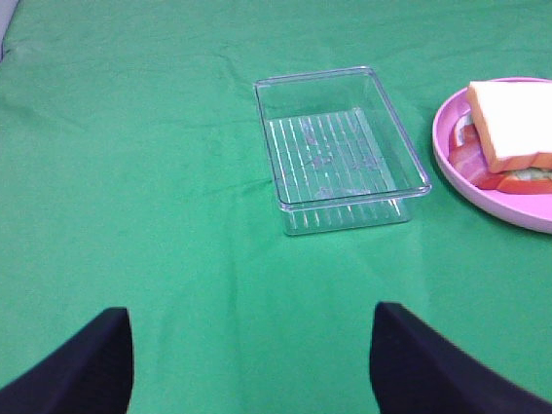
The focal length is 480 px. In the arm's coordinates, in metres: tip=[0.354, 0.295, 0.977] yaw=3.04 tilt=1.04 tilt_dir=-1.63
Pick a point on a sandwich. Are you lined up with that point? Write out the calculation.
Sandwich: at (507, 143)
Spot straight below the gripper: below the picture
Gap right in the picture ≈ 0.225 m
Gap up in the picture ≈ 0.269 m
Picture right, in the arm's axes = (cos(yaw), sin(yaw)) = (cos(3.04), sin(3.04)) = (-0.995, 0.101)
Picture up, in the arm's axes = (-sin(yaw), cos(yaw)) = (-0.101, -0.995)
Move = gap right × picture right + gap up × picture up = 0.225 × (-0.995, 0.101) + 0.269 × (-0.101, -0.995) = (-0.251, -0.245) m
Target = tip + move = (0.354, 0.295) + (-0.251, -0.245) = (0.103, 0.050) m
Distance to move = √((-0.251)² + (-0.245)²) = 0.351 m
Lined up (within 0.02 m)? 0.351 ≥ 0.02, so no
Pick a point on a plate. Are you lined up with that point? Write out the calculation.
Plate: at (531, 211)
Spot straight below the gripper: below the picture
Gap right in the picture ≈ 0.250 m
Gap up in the picture ≈ 0.229 m
Picture right, in the arm's axes = (cos(yaw), sin(yaw)) = (cos(3.04), sin(3.04)) = (-0.995, 0.101)
Picture up, in the arm's axes = (-sin(yaw), cos(yaw)) = (-0.101, -0.995)
Move = gap right × picture right + gap up × picture up = 0.250 × (-0.995, 0.101) + 0.229 × (-0.101, -0.995) = (-0.272, -0.203) m
Target = tip + move = (0.354, 0.295) + (-0.272, -0.203) = (0.082, 0.092) m
Distance to move = √((-0.272)² + (-0.203)²) = 0.339 m
Lined up (within 0.02 m)? 0.339 ≥ 0.02, so no
